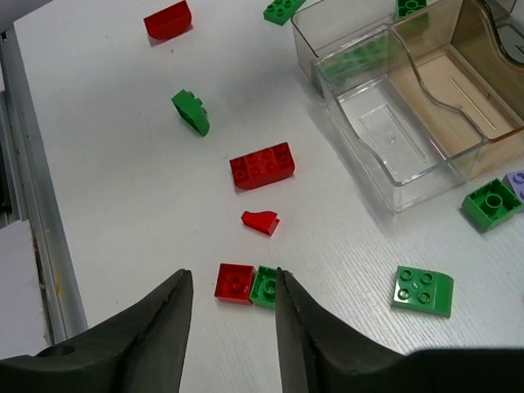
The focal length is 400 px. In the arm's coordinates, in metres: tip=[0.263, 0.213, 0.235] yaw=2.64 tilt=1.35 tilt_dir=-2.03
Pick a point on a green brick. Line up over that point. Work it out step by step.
Green brick: at (424, 291)
Going straight down, the gripper lands at: (295, 365)
Error right in the picture ~ 0.109 m
Error up in the picture ~ 0.051 m
Picture right, in the arm's axes = (cos(yaw), sin(yaw)) = (cos(2.64), sin(2.64)) = (-0.877, 0.481)
Picture up, in the arm's axes = (-sin(yaw), cos(yaw)) = (-0.481, -0.877)
Move = error right * picture right + error up * picture up = 0.109 * (-0.877, 0.481) + 0.051 * (-0.481, -0.877) = (-0.120, 0.008) m
Goal = tip + move = (0.263, 0.213) + (-0.120, 0.008) = (0.143, 0.221) m
Distance to move = sqrt((-0.120)**2 + 0.008**2) = 0.120 m
Lined up before moving (within 0.02 m)? 0.120 >= 0.02, so no
